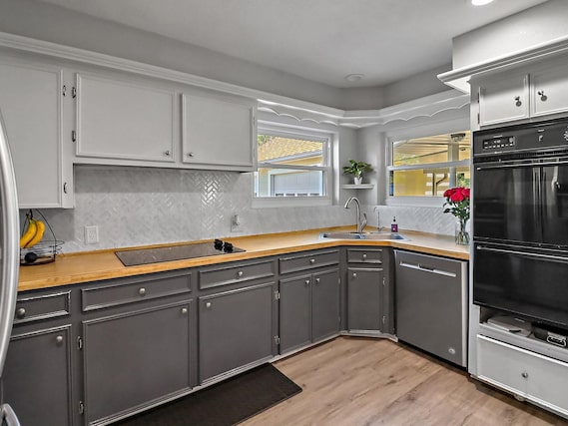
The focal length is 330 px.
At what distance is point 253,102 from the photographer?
9.37 ft

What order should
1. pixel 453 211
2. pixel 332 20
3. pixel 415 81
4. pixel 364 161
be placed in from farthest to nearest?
pixel 364 161 → pixel 415 81 → pixel 453 211 → pixel 332 20

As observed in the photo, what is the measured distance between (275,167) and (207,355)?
1896 mm

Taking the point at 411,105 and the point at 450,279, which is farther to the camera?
the point at 411,105

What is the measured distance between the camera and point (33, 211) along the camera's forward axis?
2146 mm

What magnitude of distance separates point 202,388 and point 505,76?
2869mm

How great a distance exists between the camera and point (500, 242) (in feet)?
7.08

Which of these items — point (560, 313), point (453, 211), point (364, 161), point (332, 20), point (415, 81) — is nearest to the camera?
point (560, 313)

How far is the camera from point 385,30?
243 centimetres

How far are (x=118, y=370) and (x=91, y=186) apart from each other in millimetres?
1252

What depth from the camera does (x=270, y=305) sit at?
8.32 feet

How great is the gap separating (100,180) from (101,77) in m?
0.70

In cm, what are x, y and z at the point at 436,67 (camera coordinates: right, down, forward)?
(143, -137, 311)

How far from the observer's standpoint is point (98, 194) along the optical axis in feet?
7.85

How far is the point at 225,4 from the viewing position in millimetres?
2125

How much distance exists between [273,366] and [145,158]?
180 cm

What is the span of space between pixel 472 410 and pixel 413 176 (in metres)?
2.28

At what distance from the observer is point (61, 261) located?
2080 mm

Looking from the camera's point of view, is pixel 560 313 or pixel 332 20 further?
pixel 332 20

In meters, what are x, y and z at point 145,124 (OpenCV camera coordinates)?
(-0.95, -0.61, 2.29)

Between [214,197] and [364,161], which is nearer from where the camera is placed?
[214,197]

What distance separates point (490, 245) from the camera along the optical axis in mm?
2208

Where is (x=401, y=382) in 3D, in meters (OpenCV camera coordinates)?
(0.83, 1.20, 2.35)
